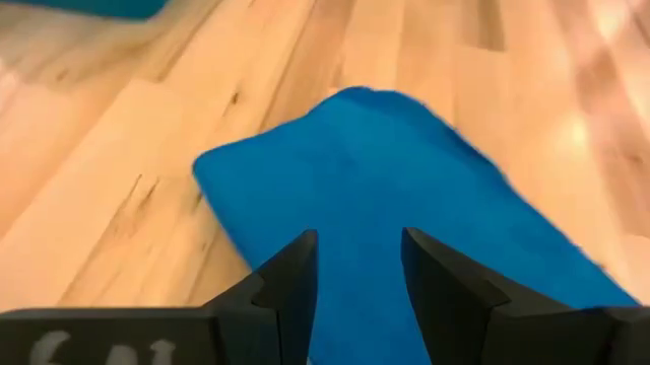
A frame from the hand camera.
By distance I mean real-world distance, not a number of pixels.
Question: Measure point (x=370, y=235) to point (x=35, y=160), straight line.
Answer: Approx. 19.0 cm

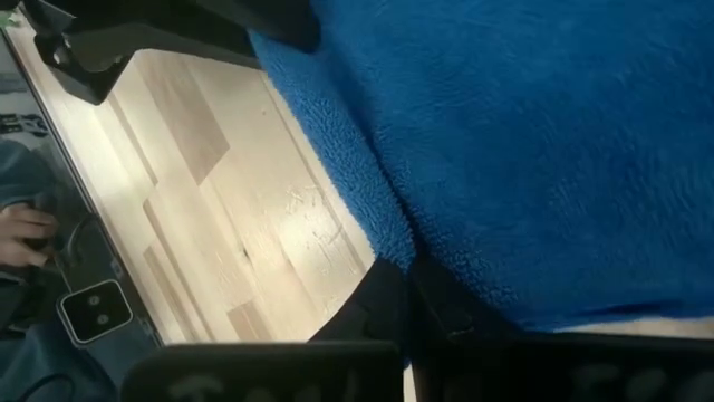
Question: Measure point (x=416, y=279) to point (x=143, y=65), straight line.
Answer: Approx. 22.2 cm

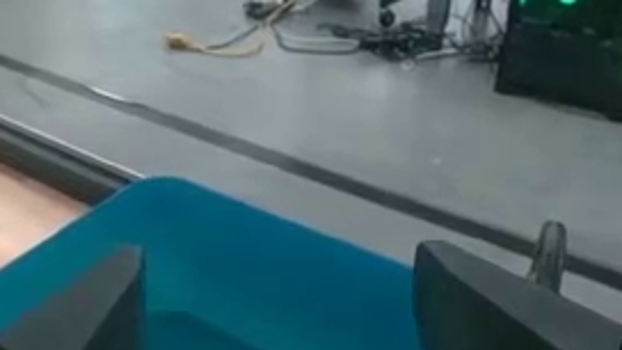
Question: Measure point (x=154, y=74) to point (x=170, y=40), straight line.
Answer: Approx. 25.9 cm

